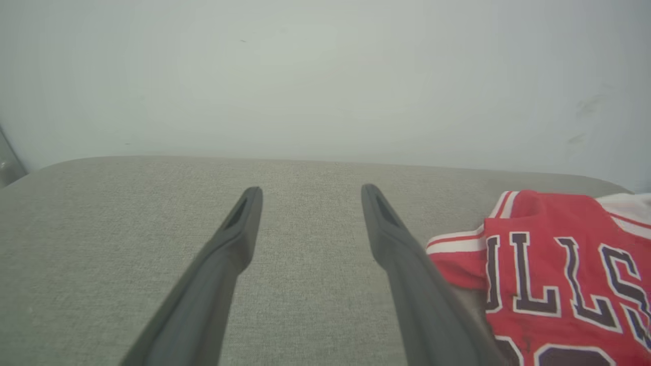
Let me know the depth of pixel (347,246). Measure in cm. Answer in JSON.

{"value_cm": 25.2}

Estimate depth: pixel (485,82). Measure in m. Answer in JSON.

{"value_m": 0.544}

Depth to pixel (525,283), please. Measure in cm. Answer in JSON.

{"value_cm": 17.3}

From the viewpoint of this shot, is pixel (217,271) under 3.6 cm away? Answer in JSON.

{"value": false}

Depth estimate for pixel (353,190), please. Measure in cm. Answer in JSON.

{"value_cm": 34.2}

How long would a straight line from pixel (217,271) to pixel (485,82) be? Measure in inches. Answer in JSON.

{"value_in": 26.0}

